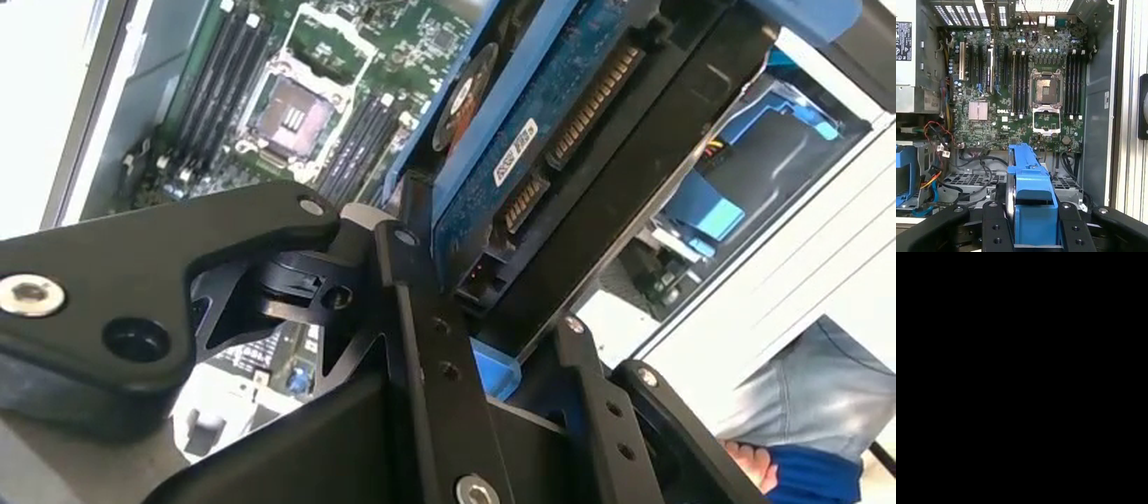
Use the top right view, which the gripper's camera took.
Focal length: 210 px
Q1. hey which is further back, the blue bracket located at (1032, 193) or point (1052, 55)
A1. point (1052, 55)

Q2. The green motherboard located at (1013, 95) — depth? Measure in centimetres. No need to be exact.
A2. 49

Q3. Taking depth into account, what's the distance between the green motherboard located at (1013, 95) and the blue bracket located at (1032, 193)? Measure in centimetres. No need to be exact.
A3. 40

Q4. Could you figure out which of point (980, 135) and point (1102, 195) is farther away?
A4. point (980, 135)

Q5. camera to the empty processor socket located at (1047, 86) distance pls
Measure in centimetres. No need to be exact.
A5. 49

